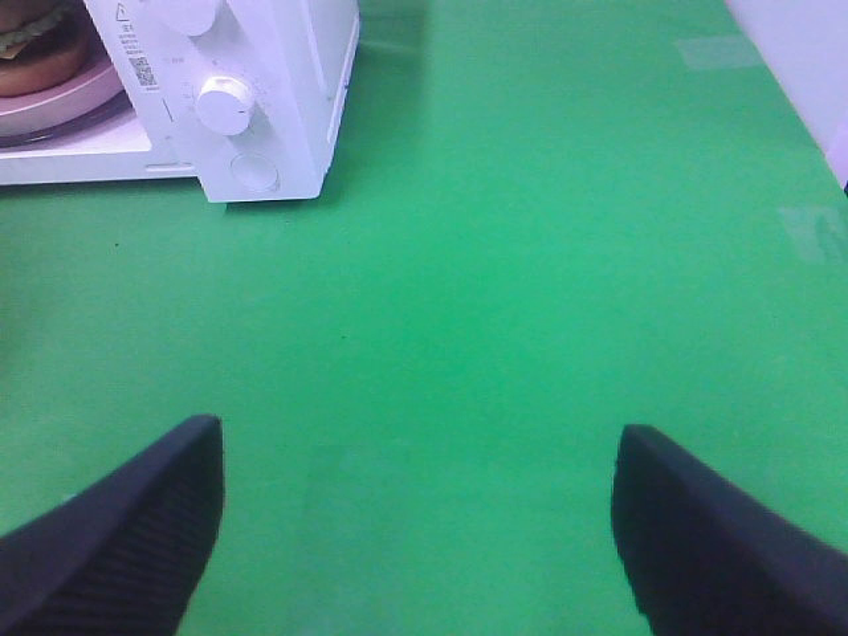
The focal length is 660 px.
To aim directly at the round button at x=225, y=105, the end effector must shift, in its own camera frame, up.
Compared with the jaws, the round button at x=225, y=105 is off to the left.
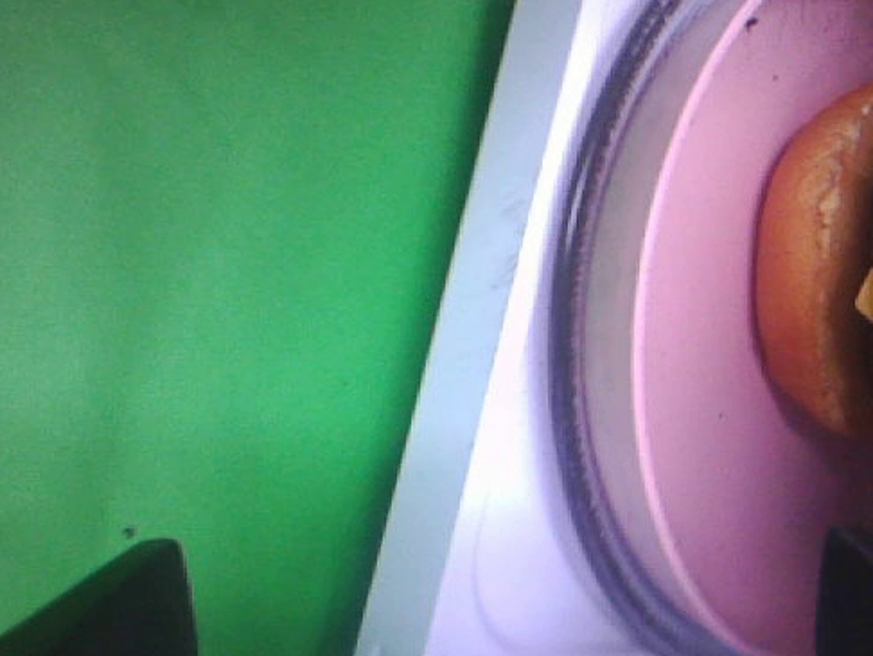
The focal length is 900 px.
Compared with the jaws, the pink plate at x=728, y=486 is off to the right.
